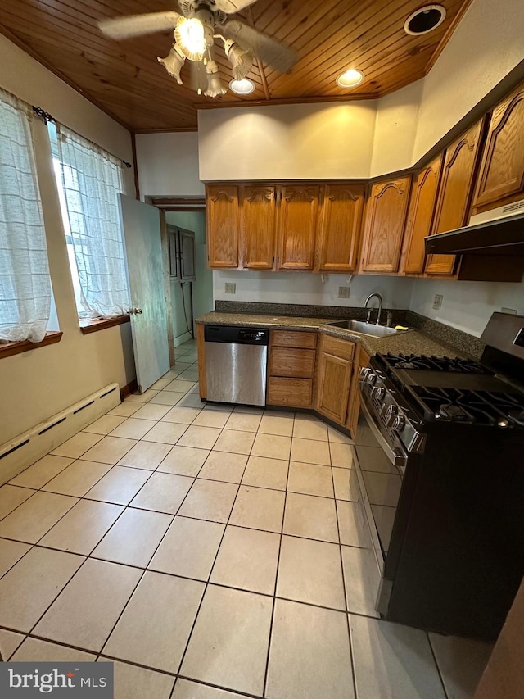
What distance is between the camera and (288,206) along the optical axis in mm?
2537

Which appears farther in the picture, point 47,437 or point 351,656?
point 47,437

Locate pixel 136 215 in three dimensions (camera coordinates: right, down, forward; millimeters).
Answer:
(-1263, -1349, 2828)

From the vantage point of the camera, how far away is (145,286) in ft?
10.0

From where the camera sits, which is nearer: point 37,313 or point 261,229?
point 37,313

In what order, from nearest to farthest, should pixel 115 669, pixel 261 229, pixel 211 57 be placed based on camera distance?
pixel 115 669, pixel 211 57, pixel 261 229

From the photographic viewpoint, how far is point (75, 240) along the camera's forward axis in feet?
7.46

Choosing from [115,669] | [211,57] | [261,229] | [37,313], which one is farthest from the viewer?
[261,229]

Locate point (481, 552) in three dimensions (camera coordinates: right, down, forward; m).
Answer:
(0.76, 0.70, 0.97)

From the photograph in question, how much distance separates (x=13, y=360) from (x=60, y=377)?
40 centimetres

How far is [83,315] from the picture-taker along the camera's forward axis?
8.33 feet

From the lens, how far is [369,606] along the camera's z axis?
1.21 m

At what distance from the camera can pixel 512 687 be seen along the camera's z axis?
578 millimetres

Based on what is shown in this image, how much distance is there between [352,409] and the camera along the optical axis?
7.45 feet

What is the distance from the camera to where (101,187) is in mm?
2506

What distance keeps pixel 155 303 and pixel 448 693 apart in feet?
11.3

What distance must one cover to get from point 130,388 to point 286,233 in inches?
90.6

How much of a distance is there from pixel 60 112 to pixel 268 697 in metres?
3.49

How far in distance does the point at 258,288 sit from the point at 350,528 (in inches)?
89.6

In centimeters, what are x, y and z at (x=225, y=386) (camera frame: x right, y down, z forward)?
(-36, 36, 276)

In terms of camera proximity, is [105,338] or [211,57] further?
[105,338]

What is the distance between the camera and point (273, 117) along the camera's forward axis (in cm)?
237

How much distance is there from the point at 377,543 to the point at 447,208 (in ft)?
5.96
